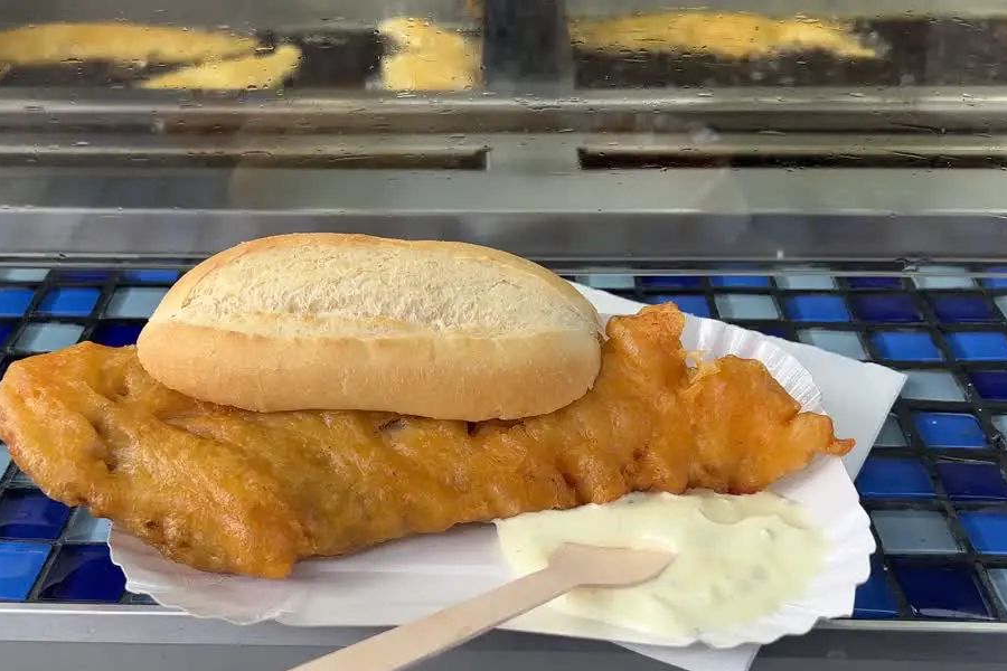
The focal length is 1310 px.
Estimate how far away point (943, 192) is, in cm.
49.5
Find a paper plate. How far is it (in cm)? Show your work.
Position in the image: (482, 561)
Endpoints: (132, 591), (855, 493)
Apparent span = √((855 - 132)² + (591 - 493)²) = 730 px
Real span ≈ 18.9 cm
Depth = focal length · real span / apparent span = 1310 · 18.9 / 730 = 33.9 cm
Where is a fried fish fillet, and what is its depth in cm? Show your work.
Position in the image: (392, 456)
Endpoints: (19, 463), (850, 442)
Apparent span = √((850 - 19)² + (463 - 442)²) = 831 px
Real span ≈ 22.8 cm
Depth = focal length · real span / apparent span = 1310 · 22.8 / 831 = 35.9 cm
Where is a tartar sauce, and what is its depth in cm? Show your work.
Position in the image: (703, 569)
Endpoints: (502, 551), (822, 560)
Apparent span = √((822 - 502)² + (560 - 551)²) = 320 px
Real span ≈ 8.4 cm
Depth = focal length · real span / apparent span = 1310 · 8.4 / 320 = 34.4 cm
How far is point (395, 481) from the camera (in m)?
0.35
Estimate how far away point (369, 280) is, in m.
0.38
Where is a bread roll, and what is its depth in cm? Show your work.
Position in the image: (375, 330)
Endpoints: (147, 325), (598, 338)
Apparent span = √((598 - 147)² + (338 - 325)²) = 451 px
Real span ≈ 12.7 cm
Depth = focal length · real span / apparent span = 1310 · 12.7 / 451 = 36.9 cm
